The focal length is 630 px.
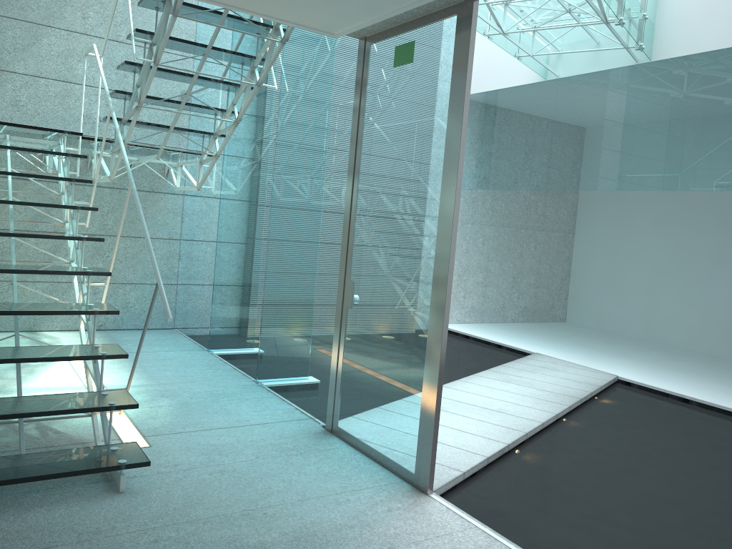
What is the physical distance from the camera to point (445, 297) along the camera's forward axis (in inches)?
102

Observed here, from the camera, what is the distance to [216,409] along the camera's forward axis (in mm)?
3525

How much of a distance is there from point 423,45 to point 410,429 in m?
1.69

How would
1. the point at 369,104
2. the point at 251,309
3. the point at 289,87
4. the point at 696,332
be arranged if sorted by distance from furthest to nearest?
the point at 696,332 > the point at 251,309 > the point at 289,87 > the point at 369,104

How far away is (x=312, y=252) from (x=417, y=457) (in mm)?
1349

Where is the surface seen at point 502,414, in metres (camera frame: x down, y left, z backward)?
(1.00, -0.84, -3.92)

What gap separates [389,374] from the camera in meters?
2.90

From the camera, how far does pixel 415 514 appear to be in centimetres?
244

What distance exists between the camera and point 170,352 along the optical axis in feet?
15.7

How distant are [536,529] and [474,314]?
525cm

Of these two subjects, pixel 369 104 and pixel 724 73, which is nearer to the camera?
pixel 369 104

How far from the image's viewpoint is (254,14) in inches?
113

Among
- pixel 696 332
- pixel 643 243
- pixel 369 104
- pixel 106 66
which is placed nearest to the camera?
pixel 369 104

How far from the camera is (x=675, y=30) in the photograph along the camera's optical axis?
5094 mm

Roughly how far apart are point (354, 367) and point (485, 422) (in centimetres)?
103

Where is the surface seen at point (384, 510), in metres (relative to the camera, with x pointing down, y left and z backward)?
(1.00, -0.07, -2.45)

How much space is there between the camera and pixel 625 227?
26.2 ft

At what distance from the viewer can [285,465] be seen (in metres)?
2.81

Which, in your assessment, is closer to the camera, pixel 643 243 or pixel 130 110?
pixel 130 110

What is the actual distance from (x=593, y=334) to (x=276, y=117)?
530 cm

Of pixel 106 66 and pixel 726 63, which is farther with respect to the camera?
pixel 106 66

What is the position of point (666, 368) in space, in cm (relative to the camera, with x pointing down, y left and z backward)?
(108, -281, -592)

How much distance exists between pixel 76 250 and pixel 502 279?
556 centimetres
